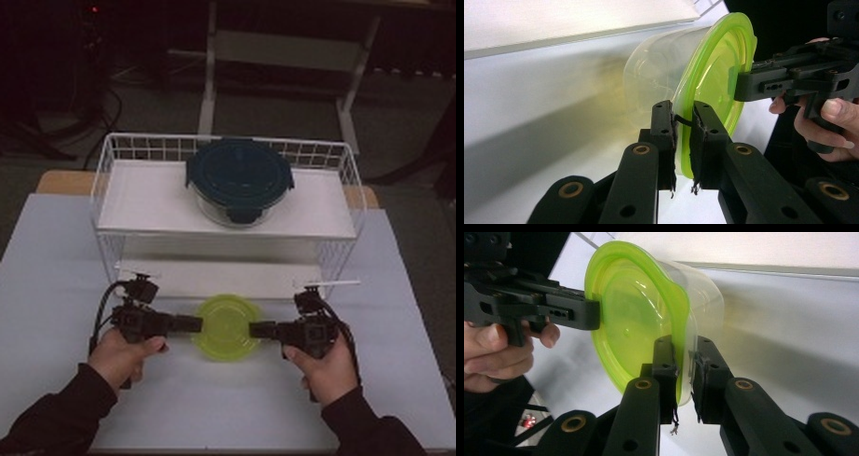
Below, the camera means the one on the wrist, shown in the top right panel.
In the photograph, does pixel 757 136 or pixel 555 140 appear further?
pixel 757 136

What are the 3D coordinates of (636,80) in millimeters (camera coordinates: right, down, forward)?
(-20, -26, 165)

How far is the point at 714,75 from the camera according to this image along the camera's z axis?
159mm

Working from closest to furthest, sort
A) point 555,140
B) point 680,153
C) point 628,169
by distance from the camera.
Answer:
point 628,169
point 680,153
point 555,140

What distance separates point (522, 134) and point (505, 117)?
14 millimetres

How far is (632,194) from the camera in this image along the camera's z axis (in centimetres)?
5.2

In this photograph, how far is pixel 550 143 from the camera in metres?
0.13

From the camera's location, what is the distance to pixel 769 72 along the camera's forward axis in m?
0.16

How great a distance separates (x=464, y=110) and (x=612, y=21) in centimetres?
13.0

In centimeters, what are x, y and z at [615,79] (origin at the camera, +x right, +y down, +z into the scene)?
(-4.2, -3.0, 18.5)

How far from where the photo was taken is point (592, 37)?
0.18m

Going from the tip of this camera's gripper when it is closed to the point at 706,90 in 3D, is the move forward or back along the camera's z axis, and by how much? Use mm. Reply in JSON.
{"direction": "forward", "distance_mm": 50}

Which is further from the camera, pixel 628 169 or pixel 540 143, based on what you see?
pixel 540 143

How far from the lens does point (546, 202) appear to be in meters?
0.05

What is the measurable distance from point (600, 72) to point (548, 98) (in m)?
0.05

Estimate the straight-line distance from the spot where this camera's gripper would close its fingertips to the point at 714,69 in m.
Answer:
0.07

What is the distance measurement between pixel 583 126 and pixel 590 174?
36mm

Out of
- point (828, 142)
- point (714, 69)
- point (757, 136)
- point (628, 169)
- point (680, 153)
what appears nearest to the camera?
point (628, 169)

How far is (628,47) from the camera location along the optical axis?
0.21 m

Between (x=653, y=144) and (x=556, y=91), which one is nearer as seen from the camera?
(x=653, y=144)

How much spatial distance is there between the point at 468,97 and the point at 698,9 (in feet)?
1.12

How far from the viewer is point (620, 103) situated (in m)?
0.18

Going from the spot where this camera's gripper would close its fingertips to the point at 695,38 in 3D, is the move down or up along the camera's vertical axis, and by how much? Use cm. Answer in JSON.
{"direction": "up", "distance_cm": 5.5}

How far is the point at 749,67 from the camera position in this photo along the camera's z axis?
6.69 inches

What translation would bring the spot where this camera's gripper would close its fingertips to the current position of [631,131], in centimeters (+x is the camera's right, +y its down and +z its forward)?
(-3.7, 0.9, 6.6)

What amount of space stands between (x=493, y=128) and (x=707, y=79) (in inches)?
5.68

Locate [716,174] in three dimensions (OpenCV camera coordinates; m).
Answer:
(0.022, 0.025, 0.079)
